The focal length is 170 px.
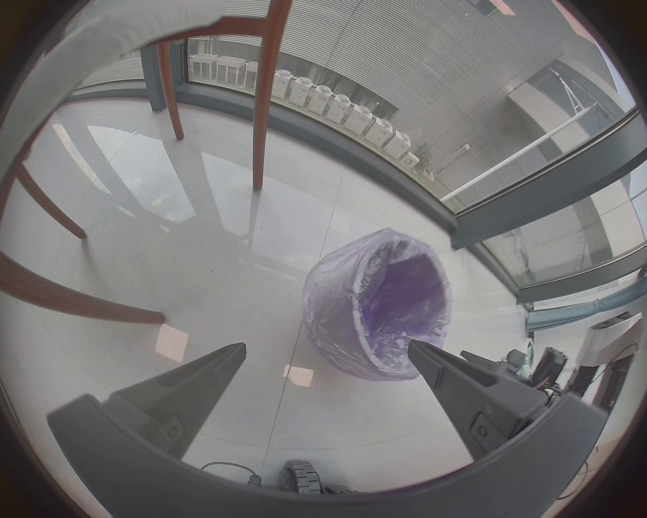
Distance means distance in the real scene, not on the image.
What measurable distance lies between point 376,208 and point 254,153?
451 mm

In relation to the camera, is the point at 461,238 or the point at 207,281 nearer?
the point at 207,281

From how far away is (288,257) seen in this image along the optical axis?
0.448m

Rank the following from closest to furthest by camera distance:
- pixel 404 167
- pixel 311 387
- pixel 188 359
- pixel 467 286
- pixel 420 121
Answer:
pixel 188 359
pixel 311 387
pixel 420 121
pixel 404 167
pixel 467 286

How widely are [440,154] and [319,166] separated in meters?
0.475

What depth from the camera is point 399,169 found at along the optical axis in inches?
25.78

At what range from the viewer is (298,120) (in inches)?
20.54

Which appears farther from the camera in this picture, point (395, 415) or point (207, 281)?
point (395, 415)

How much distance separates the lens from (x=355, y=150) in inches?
23.02

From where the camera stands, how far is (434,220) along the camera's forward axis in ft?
2.470

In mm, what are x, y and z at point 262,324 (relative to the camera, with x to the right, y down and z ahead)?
(-142, 151, 386)

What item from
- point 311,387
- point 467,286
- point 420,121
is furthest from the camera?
point 467,286

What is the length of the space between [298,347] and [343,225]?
1.214ft

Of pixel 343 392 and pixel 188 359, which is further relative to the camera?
pixel 343 392

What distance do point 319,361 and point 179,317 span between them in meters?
0.356

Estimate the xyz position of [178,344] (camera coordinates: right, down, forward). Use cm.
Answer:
(-32.4, 18.9, 30.0)

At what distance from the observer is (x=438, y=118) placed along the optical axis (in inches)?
16.50

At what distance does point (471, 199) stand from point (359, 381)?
2.969 ft

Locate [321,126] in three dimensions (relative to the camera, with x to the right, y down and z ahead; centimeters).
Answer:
(-0.6, -49.6, 55.4)

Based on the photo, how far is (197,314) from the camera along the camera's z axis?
33.4 centimetres

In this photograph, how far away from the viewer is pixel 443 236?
0.764 m

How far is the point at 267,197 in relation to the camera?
46.5cm

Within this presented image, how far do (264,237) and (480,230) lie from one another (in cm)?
89.0
